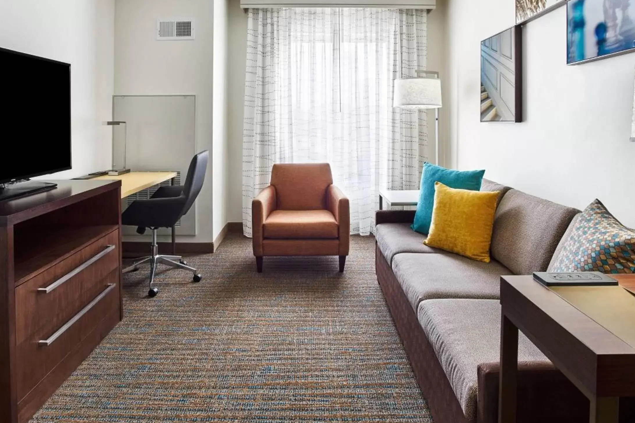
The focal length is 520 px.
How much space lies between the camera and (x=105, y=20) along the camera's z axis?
174 inches

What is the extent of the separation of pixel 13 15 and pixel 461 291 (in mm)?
2986

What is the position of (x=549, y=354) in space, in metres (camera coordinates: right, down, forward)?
(0.49, 0.30, 1.11)

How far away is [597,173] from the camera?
2.61m

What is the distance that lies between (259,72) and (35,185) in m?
3.15

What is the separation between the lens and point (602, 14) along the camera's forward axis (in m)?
2.47

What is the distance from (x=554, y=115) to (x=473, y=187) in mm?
629

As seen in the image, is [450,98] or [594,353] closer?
[594,353]

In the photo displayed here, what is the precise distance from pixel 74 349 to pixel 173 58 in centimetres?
300

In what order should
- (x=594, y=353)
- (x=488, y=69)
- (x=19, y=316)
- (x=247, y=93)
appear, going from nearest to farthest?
(x=594, y=353) → (x=19, y=316) → (x=488, y=69) → (x=247, y=93)

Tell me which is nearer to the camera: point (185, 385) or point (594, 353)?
point (594, 353)

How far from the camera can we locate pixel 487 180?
3597 mm

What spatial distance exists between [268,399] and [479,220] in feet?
4.90

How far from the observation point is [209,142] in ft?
15.4

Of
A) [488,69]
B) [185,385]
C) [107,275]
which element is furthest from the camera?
[488,69]

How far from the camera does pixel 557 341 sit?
1.07m

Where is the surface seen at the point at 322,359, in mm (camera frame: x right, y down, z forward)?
(27, 733, 2599)

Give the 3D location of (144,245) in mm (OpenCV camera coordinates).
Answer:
(-1590, 314, 4804)

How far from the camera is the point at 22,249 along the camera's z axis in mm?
2372

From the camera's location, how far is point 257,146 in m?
5.43

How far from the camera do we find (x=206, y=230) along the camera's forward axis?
482 cm

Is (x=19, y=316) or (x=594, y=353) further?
(x=19, y=316)

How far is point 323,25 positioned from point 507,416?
4752 millimetres
